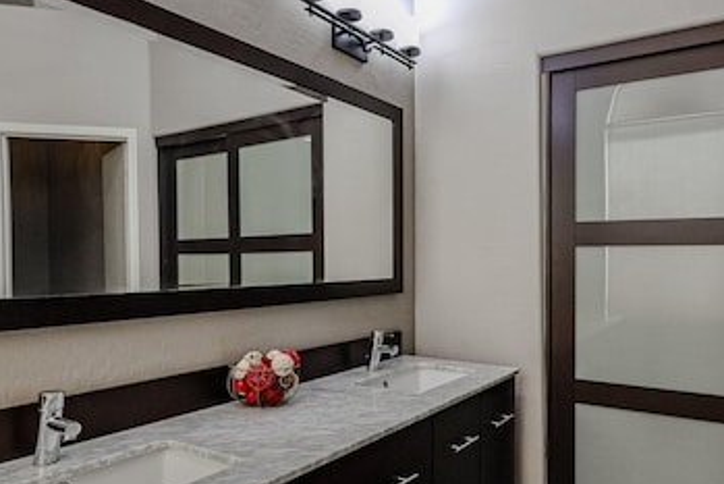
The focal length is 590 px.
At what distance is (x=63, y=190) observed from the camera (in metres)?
1.58

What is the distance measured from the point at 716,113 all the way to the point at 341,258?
1.56m

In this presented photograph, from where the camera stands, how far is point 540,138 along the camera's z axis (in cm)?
245

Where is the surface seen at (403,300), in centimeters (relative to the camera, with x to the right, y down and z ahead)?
(21, 28, 280)

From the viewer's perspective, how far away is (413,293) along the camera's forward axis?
9.38ft

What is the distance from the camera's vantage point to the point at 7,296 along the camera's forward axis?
1456 millimetres

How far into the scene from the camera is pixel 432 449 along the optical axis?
6.11 feet

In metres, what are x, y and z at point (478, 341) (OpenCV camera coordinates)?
(0.54, 0.46, 2.63)

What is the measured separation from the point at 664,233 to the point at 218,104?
171 centimetres

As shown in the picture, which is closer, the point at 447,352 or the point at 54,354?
the point at 54,354

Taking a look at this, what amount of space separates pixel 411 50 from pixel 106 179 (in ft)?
5.19

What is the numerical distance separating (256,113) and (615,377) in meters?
1.74

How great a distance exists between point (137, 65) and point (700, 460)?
2369 millimetres

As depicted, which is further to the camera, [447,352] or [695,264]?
[447,352]

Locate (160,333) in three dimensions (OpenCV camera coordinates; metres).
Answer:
(-0.58, 0.27, 1.79)

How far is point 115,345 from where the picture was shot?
5.51ft

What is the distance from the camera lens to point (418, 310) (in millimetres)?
2856

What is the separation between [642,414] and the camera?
7.37ft

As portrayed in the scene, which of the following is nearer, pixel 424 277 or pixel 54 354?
pixel 54 354

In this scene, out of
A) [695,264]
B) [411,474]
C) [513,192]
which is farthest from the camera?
[513,192]

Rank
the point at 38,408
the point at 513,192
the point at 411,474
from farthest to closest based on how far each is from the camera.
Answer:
the point at 513,192 > the point at 411,474 > the point at 38,408

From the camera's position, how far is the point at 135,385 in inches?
66.7

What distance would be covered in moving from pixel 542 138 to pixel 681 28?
66 centimetres
